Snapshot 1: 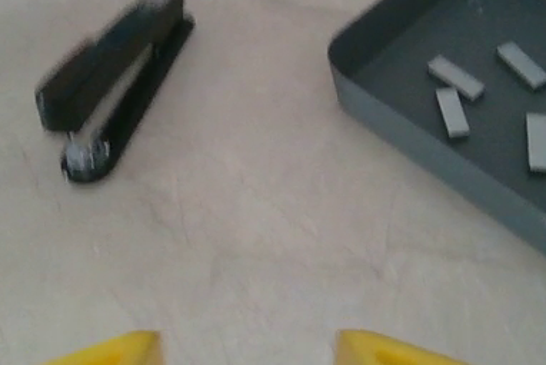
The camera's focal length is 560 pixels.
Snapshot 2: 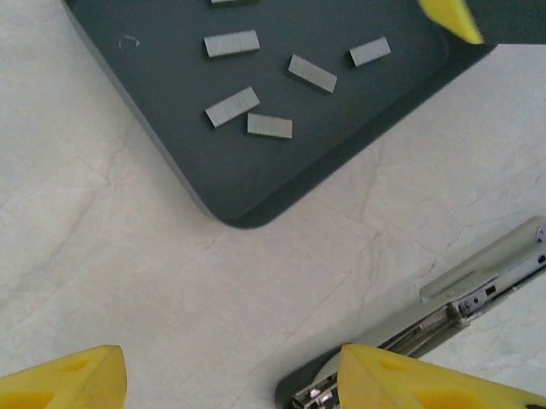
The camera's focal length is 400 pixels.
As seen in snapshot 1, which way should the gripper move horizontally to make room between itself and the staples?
left
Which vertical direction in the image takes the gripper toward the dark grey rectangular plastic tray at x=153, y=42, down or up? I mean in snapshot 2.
up
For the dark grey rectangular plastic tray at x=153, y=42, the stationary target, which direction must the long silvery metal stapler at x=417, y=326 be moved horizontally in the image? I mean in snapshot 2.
left
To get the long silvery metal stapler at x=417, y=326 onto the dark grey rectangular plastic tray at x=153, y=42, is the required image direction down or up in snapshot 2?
up
